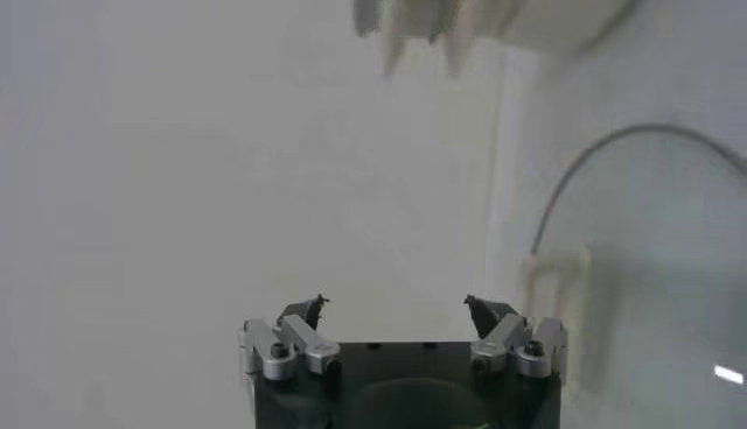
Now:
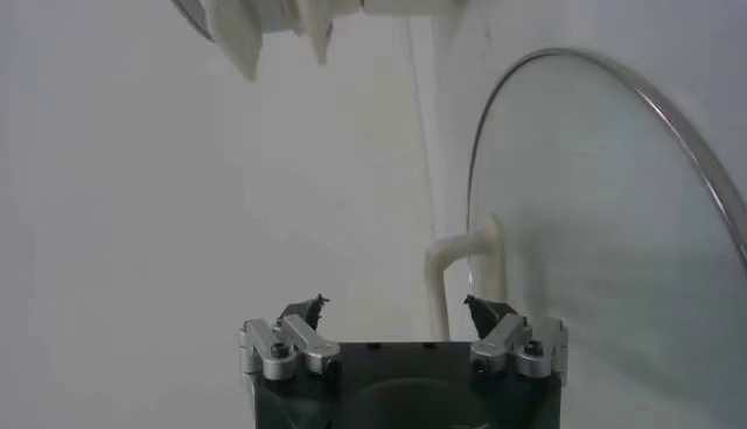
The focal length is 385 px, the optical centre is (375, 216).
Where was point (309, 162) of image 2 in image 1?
[387, 151]
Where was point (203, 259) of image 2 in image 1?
[275, 216]
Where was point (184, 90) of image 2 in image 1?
[291, 61]
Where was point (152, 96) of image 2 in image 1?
[261, 60]
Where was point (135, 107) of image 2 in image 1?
[245, 67]
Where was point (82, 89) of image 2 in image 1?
[202, 40]
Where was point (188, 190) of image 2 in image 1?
[275, 152]
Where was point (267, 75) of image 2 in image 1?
[368, 63]
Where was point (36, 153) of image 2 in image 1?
[151, 89]
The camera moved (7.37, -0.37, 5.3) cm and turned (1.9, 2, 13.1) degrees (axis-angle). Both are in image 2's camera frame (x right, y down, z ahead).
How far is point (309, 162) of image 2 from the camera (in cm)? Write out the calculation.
Same point in image 1: (387, 151)
Lens distortion: small
Corrected for the turn = (387, 151) rotated by (-1.9, -2, -13.1) degrees = (360, 164)
Disparity in x = 360 − 309 = 51 px
Pixels from centre = 360 − 375 = -15 px
Depth = (focal length × move right − pixels from centre × move ahead) / disparity = (385 × 7.37 − (-15) × 5.3) / 51 = (2837.45 − (-79.5)) / 51 = 2916.95 / 51 = 57.2 cm
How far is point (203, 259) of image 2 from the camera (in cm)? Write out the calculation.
Same point in image 1: (275, 216)
Lens distortion: small
Corrected for the turn = (275, 216) rotated by (-1.9, -2, -13.1) degrees = (265, 253)
Disparity in x = 265 − 203 = 62 px
Pixels from centre = 265 − 375 = -110 px
Depth = (focal length × move right − pixels from centre × move ahead) / disparity = (385 × 7.37 − (-110) × 5.3) / 62 = (2837.45 − (-583)) / 62 = 3420.45 / 62 = 55.2 cm
